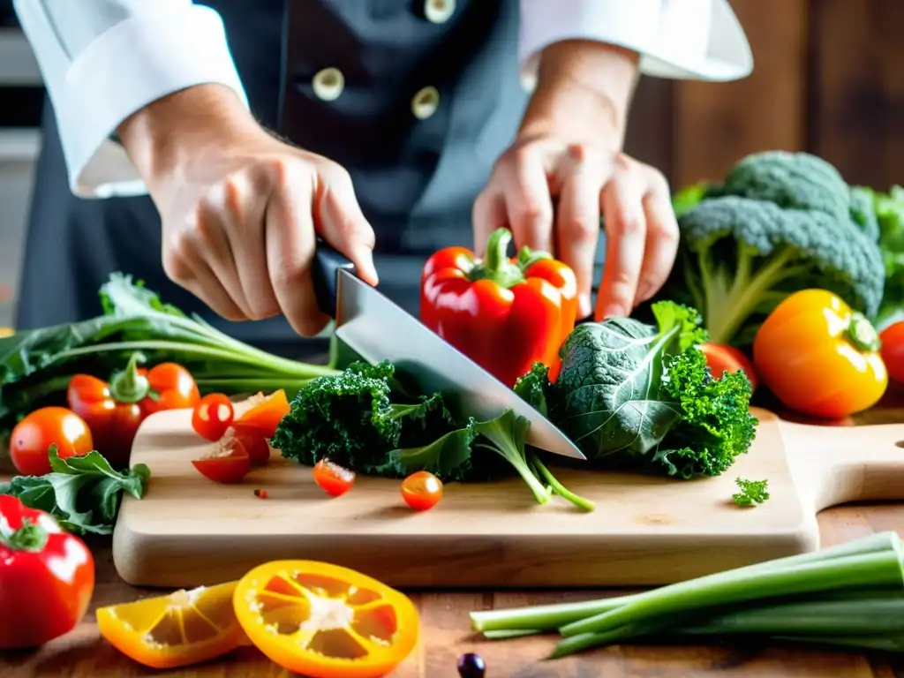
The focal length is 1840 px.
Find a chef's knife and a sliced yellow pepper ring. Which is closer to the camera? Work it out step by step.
Chef's knife: at (418, 350), depth ≈ 100.7 cm
Sliced yellow pepper ring: at (175, 627), depth ≈ 83.6 cm
Compare the depths: 83.6 < 100.7
Closer to the camera: sliced yellow pepper ring
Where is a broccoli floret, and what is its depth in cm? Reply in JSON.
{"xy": [775, 244], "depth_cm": 120.3}
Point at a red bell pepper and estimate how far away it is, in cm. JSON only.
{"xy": [500, 305], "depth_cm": 109.4}
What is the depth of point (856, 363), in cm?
110.2
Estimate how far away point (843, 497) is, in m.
1.003
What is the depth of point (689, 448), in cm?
96.5
